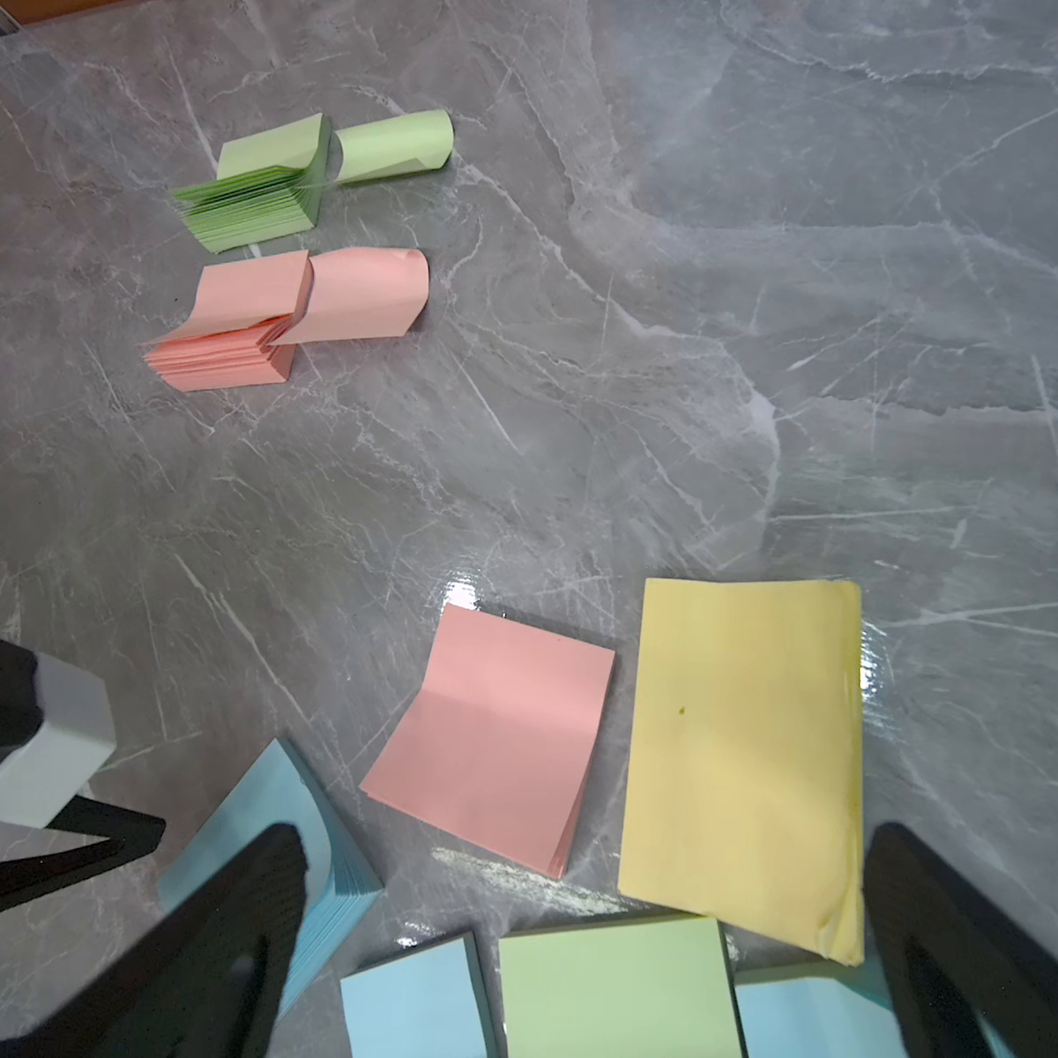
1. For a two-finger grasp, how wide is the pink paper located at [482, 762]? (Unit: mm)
76 mm, roughly.
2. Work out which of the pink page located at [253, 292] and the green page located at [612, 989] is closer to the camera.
the green page
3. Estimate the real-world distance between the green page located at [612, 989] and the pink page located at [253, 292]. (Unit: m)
0.365 m
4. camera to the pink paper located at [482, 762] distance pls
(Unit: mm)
222 mm or so.
